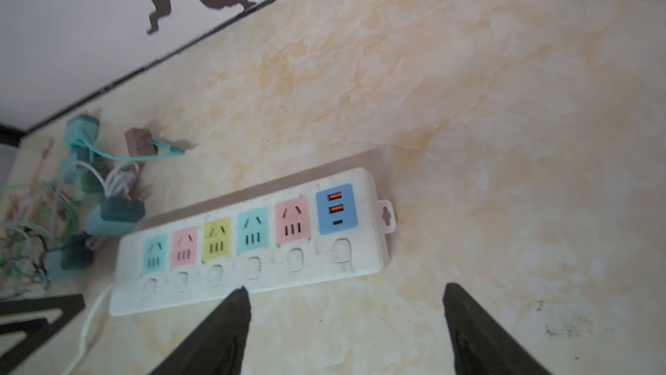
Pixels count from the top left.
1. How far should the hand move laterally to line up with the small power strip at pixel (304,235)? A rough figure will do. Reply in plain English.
Close to 3 centimeters left.
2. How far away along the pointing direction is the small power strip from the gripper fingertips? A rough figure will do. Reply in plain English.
Looks like 10 centimeters.
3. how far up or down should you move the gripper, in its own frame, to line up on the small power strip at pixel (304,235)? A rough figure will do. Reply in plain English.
You'd move 6 centimeters down.
